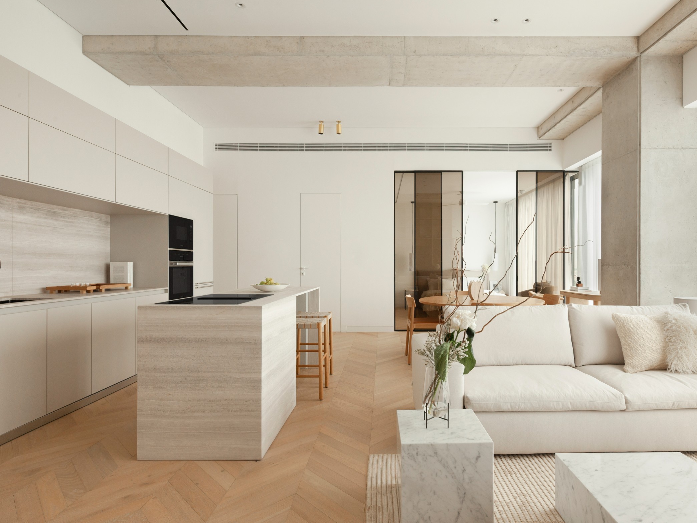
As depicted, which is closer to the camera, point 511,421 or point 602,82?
point 511,421

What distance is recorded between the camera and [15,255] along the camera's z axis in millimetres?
3347

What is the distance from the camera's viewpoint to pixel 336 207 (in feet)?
21.3

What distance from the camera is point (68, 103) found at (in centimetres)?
325

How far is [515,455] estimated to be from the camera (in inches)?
91.9

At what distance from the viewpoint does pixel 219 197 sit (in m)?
6.66

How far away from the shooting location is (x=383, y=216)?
645 centimetres

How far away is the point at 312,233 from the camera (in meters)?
6.53

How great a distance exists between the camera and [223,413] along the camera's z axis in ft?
7.86

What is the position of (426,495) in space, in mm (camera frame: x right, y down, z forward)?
(316, 936, 1613)

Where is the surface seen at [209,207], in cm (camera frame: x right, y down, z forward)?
(-191, -75, 579)

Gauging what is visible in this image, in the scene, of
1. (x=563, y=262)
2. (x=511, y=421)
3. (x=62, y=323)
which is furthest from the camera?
(x=563, y=262)

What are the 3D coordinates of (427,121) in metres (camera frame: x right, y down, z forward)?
(1.21, -2.11, 6.07)

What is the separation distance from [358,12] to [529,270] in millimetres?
5232

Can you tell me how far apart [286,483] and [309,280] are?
4492 millimetres

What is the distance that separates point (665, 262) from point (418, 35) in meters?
3.04

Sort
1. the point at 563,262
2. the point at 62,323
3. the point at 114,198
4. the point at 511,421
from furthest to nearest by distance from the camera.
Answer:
the point at 563,262 → the point at 114,198 → the point at 62,323 → the point at 511,421

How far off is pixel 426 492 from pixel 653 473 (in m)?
0.88

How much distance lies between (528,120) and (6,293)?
21.0 ft

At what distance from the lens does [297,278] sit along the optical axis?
6555 mm

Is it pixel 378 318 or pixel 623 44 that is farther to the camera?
pixel 378 318

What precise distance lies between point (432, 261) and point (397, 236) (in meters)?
0.69

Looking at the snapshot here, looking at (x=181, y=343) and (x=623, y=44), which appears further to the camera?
(x=623, y=44)
